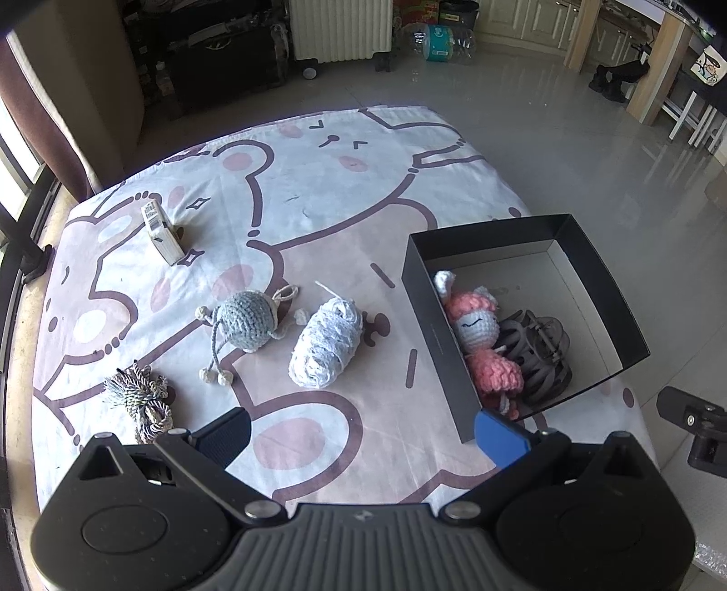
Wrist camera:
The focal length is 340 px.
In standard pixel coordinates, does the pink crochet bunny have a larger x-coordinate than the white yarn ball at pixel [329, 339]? yes
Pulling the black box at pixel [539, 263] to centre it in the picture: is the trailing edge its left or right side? right
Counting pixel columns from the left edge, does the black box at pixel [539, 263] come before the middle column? no
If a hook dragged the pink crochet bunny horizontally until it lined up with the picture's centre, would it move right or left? left
